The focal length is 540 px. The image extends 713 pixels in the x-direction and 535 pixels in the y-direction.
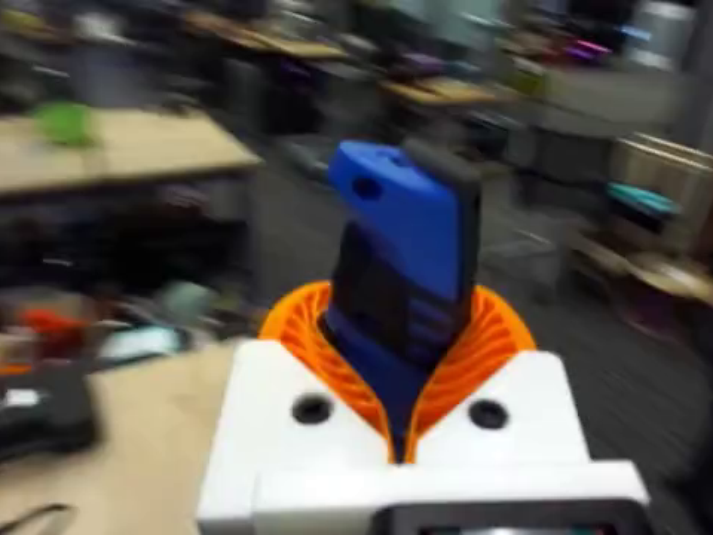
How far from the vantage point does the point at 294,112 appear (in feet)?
16.338

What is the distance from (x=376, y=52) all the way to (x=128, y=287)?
2.595 meters

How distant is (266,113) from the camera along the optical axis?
17.256 ft

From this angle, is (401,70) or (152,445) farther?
(401,70)

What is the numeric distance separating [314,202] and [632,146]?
7.264 ft

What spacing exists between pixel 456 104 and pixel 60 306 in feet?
9.693

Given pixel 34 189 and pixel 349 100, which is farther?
pixel 349 100

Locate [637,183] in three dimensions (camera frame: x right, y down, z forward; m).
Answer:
(1.575, -0.471, 2.963)

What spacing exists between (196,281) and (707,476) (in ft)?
6.992

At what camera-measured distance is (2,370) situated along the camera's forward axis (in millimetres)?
1134

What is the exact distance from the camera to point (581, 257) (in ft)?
10.797

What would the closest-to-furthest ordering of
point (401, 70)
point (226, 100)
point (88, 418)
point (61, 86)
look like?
point (88, 418) < point (61, 86) < point (401, 70) < point (226, 100)

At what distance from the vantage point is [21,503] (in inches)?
31.27

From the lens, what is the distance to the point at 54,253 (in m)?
2.671

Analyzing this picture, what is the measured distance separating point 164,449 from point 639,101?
3.562m

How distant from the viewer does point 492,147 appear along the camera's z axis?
12.944 ft

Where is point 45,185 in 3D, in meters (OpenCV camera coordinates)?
(-1.156, -0.308, 2.075)

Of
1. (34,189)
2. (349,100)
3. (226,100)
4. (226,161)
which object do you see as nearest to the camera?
(34,189)

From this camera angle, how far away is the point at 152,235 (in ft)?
8.237

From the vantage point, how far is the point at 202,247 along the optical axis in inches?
102.64

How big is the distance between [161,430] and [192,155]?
1.825m

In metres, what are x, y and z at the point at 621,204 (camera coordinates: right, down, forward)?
(1.504, -0.359, 3.010)

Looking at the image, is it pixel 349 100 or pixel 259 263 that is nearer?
pixel 259 263
